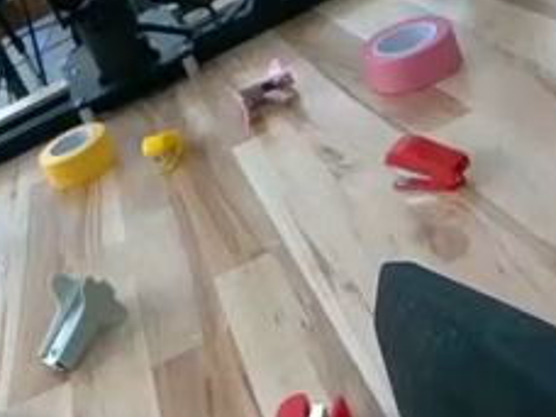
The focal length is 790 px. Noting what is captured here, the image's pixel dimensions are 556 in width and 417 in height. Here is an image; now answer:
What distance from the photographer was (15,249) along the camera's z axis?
1.847 feet

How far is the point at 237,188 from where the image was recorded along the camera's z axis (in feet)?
1.69

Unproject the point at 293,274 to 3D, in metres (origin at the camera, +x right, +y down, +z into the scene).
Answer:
(0.006, 0.033, 0.413)

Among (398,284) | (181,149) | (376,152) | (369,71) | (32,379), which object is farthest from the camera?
(181,149)

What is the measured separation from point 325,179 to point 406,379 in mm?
380

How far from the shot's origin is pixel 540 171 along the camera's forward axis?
41.2 cm

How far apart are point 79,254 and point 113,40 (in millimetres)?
268

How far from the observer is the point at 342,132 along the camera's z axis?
520mm

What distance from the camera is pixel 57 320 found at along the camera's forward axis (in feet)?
1.39

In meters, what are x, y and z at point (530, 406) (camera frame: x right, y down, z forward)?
(0.023, 0.018, 0.081)

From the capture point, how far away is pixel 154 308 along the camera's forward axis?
43.3 centimetres

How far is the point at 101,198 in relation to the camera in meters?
0.58

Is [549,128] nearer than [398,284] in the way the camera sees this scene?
No

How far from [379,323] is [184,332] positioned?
302 mm

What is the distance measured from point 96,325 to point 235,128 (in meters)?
0.22

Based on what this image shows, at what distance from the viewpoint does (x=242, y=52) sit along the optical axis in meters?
0.73

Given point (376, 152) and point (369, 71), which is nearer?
point (376, 152)

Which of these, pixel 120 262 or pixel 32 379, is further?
pixel 120 262

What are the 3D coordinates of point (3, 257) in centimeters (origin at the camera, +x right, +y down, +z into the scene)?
(-20.2, 3.6, 55.8)

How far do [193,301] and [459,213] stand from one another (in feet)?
0.46

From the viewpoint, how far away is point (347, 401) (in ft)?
1.04

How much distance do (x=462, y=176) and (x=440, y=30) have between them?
14.6 cm

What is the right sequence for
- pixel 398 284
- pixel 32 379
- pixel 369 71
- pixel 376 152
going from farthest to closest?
pixel 369 71 → pixel 376 152 → pixel 32 379 → pixel 398 284
